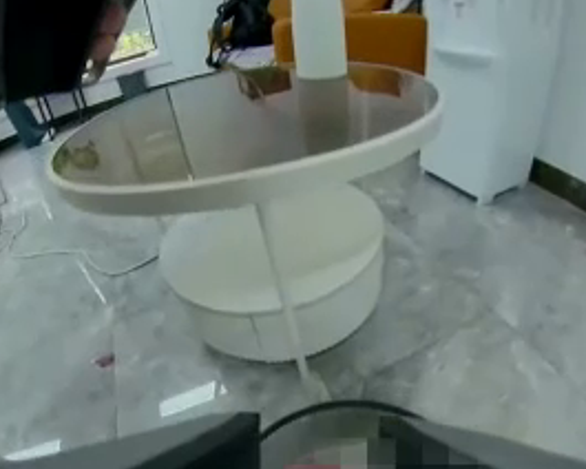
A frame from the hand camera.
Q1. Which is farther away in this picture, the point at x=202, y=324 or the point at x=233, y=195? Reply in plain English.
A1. The point at x=202, y=324 is farther.

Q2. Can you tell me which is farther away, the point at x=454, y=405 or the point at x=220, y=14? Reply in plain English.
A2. Farther: the point at x=220, y=14

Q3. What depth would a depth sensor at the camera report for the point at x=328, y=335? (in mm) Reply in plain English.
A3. I'd estimate 564 millimeters.

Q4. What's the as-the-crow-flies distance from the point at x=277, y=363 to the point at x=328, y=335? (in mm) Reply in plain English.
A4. Roughly 151 millimeters in a straight line.

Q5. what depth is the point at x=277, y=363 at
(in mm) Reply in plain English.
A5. It's 646 millimeters away.

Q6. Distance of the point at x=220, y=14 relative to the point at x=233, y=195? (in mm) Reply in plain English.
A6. It comes to 2322 millimeters.

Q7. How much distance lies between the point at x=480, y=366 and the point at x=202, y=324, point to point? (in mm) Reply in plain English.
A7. About 537 millimeters.

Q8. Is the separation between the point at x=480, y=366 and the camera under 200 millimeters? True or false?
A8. false

